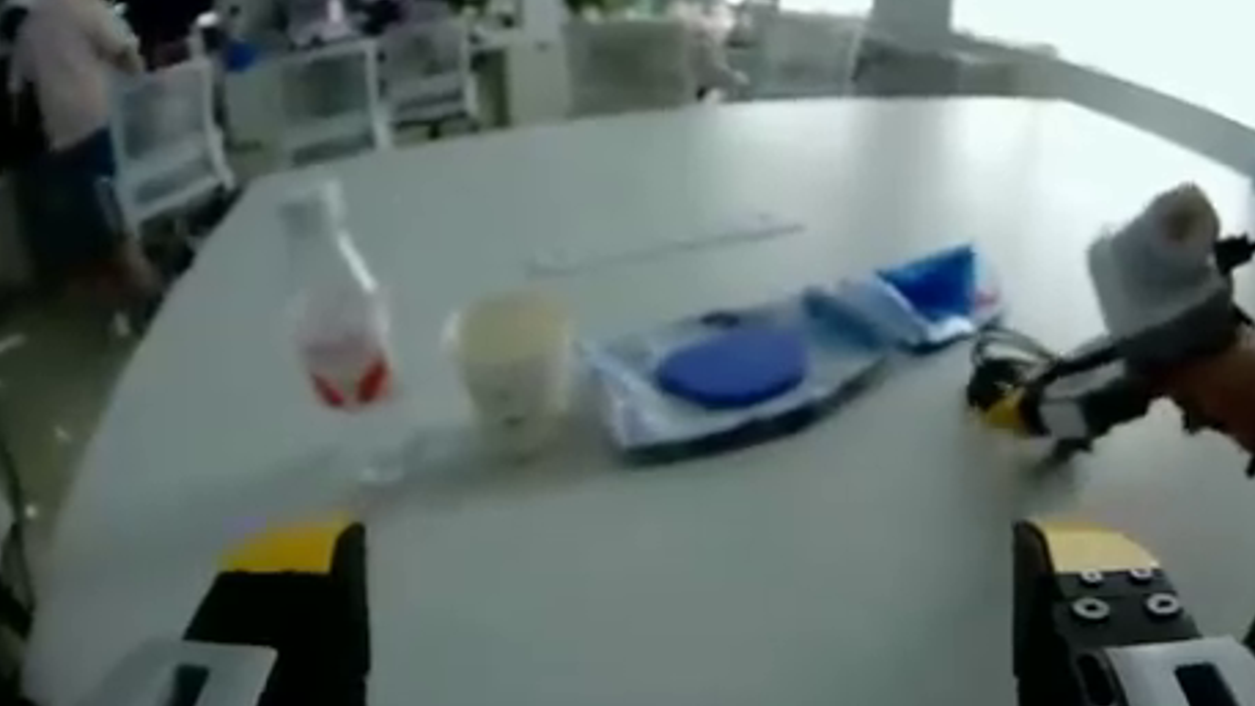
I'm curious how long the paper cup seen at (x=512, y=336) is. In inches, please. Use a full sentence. At its longest, the paper cup seen at (x=512, y=336) measures roughly 3.6 inches.
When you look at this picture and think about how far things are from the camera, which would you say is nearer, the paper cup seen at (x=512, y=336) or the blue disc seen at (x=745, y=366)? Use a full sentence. Looking at the paper cup seen at (x=512, y=336) and the blue disc seen at (x=745, y=366), what sits nearer the lens is the paper cup.
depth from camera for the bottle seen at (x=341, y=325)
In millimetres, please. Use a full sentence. Looking through the camera, the bottle seen at (x=341, y=325) is about 252 millimetres away.
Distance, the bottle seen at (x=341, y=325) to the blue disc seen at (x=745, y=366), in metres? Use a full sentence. A string stretched from the bottle seen at (x=341, y=325) to the blue disc seen at (x=745, y=366) would measure 0.254 metres.
